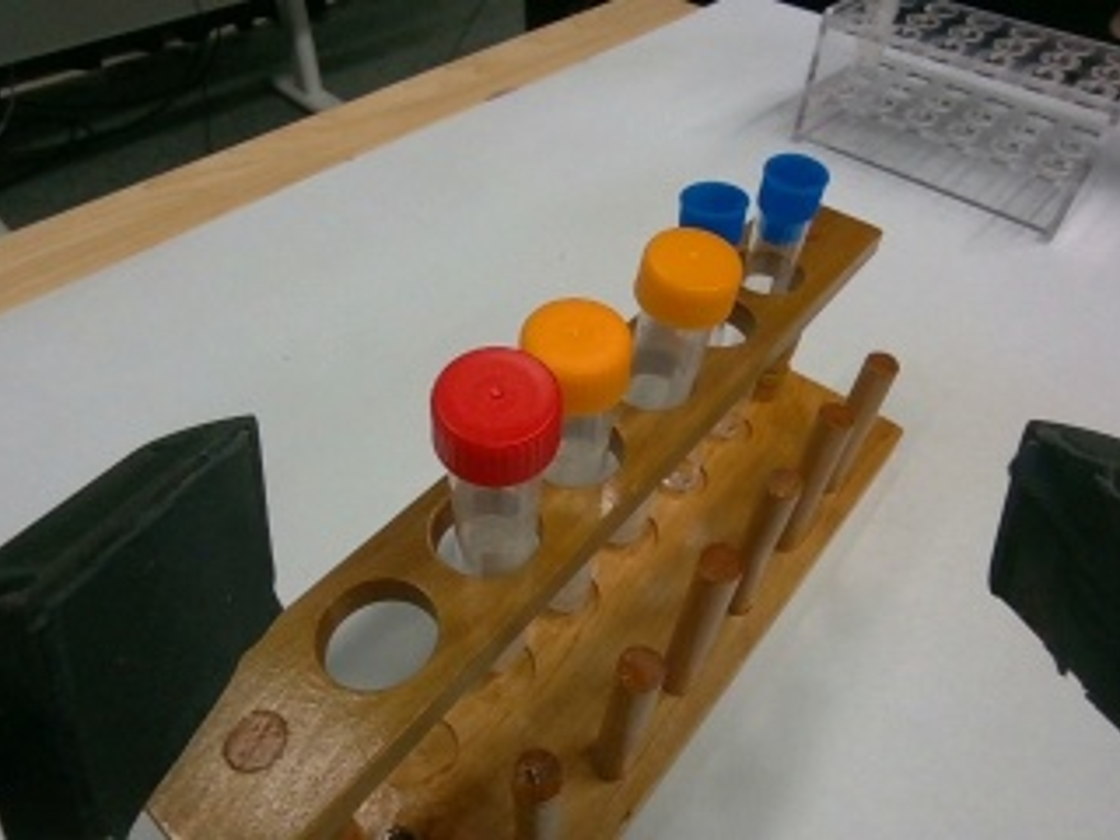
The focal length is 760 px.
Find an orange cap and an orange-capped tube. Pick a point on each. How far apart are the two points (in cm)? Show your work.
Orange cap: at (572, 337), depth ≈ 13.7 cm
Orange-capped tube: at (691, 271), depth ≈ 15.4 cm
Offset across the image ≈ 2.9 cm
Depth offset = 15.4 − 13.7 = 1.7 cm
Distance = √(offset across the image² + depth offset²) = √(2.9² + 1.7²) = 3.4 cm
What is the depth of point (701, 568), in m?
0.167
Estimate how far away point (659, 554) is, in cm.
23.6
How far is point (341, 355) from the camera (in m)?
0.317
